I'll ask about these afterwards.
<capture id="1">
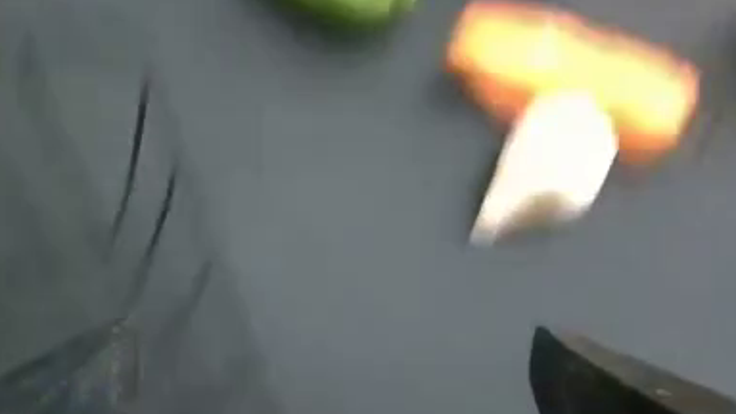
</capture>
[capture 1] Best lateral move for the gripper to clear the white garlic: left.
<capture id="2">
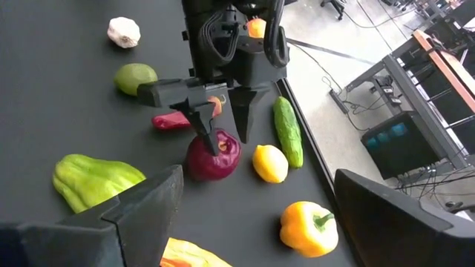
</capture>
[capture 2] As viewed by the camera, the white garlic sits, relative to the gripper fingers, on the left.
